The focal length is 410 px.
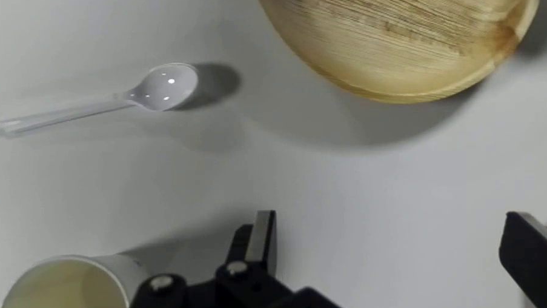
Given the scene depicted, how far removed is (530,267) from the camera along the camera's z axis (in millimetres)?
132

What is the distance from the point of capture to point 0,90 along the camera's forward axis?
14.36 inches

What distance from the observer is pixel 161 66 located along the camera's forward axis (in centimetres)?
34.6

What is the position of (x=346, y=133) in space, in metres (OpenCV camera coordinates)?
(0.065, -0.018, 0.364)

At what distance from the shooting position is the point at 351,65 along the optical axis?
0.34 meters

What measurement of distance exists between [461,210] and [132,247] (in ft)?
0.94

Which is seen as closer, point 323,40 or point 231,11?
point 323,40

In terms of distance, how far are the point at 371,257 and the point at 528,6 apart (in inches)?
9.90

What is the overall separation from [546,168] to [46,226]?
439 mm

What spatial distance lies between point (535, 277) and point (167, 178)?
11.43 inches

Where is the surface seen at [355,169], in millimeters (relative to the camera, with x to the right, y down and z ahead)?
(73, 14, 362)

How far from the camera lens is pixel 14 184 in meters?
0.36

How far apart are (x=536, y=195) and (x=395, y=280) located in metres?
0.15

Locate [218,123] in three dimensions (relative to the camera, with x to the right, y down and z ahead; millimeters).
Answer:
(-47, -26, 364)

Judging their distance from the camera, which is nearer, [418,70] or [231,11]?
[418,70]

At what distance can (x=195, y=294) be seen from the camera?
11.5 centimetres

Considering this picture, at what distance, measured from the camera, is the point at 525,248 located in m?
0.14

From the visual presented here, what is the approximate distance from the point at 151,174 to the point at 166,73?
85 millimetres

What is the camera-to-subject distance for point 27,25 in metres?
0.37

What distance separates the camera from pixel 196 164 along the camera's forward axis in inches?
14.21

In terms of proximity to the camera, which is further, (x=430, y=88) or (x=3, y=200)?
(x=3, y=200)
